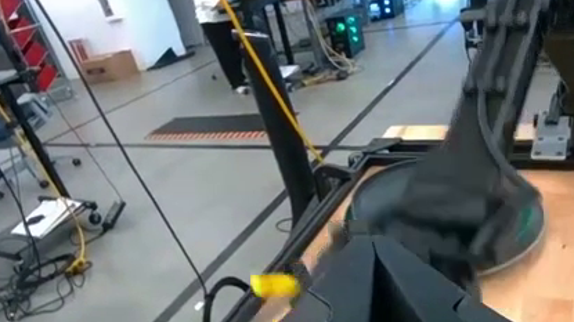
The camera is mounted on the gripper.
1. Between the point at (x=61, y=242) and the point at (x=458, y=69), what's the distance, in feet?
12.1 ft.
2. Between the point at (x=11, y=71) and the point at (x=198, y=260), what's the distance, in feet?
5.0 ft.
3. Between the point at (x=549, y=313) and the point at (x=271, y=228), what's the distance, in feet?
7.0 ft.
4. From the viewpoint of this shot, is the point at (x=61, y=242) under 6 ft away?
No.
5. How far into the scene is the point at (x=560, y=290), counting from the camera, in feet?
1.5 ft.
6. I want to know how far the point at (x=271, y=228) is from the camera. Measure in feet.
8.4 ft.
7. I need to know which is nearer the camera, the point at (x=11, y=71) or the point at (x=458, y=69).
The point at (x=11, y=71).
